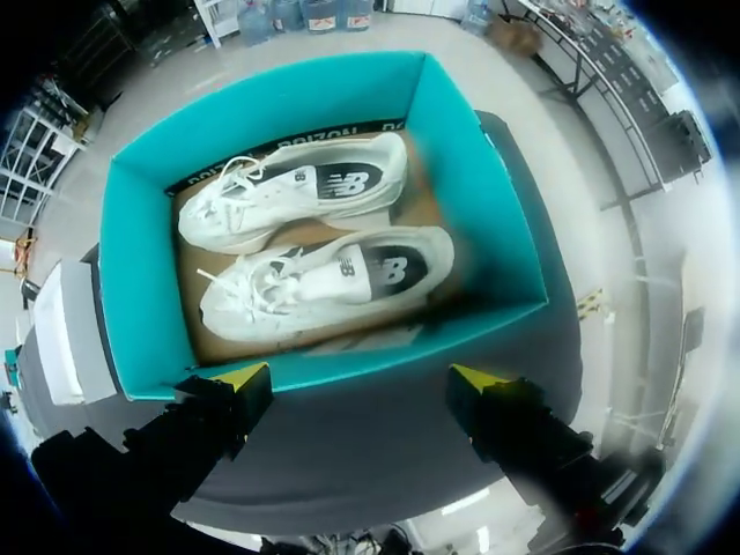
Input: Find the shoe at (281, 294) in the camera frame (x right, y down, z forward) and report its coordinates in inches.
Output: -2.9, 0.6, 8.5
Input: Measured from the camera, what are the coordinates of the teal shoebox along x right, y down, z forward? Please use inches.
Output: -2.0, -8.3, 8.9
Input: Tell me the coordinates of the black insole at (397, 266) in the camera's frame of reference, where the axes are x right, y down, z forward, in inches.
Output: 1.5, -0.5, 10.4
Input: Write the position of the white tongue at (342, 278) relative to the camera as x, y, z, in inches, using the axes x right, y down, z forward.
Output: -0.7, 0.0, 8.4
